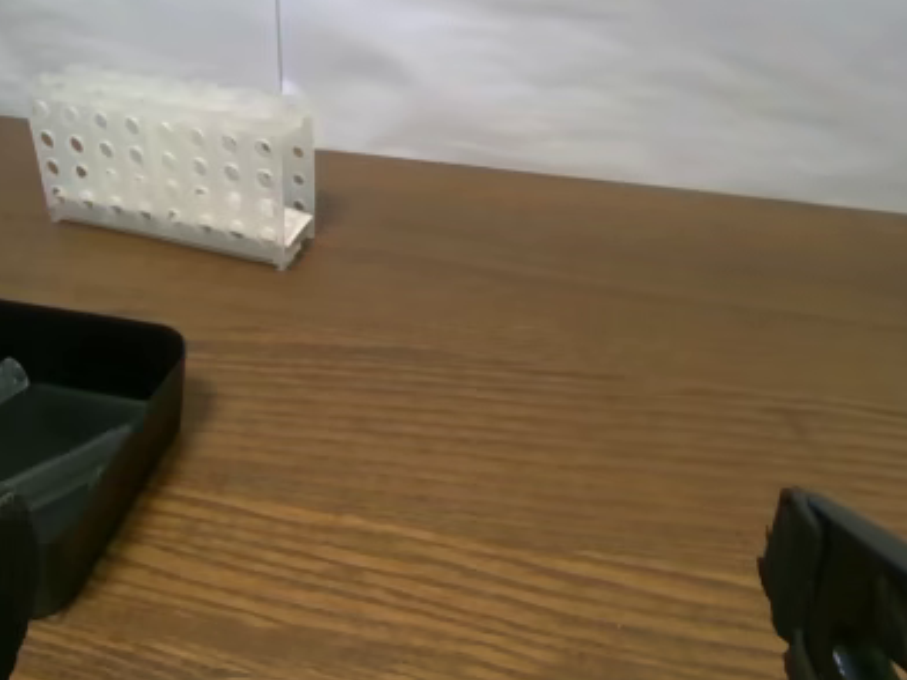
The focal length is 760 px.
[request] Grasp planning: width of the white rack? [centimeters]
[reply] 10.0
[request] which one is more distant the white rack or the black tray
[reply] white rack
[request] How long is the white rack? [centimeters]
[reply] 18.2
